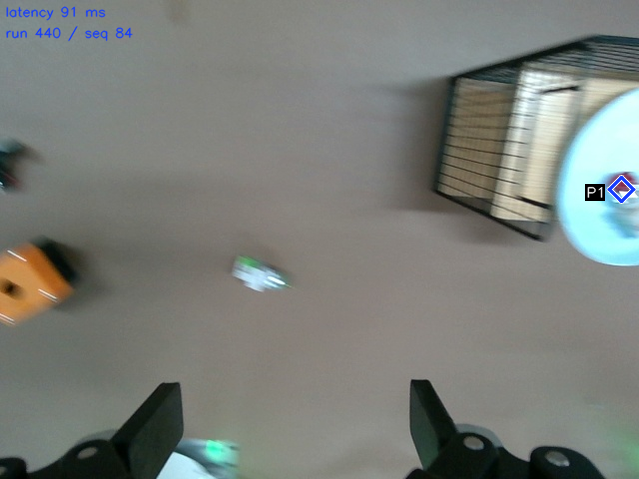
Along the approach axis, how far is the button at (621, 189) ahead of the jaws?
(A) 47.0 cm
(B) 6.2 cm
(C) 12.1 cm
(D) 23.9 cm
D
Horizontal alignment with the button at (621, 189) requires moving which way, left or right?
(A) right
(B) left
A
